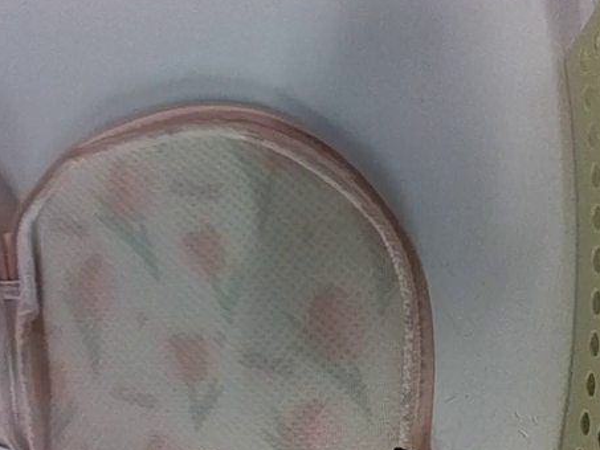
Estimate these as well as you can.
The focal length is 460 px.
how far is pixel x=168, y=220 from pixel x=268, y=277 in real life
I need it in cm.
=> around 4.9 centimeters
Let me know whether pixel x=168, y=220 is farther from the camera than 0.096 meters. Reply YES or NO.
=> YES
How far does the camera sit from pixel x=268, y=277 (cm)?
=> around 17.5 centimeters
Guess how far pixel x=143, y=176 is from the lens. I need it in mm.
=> around 187 millimeters
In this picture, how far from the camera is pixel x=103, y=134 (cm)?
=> around 18.7 centimeters
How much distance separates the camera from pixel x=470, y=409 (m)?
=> around 0.159 meters
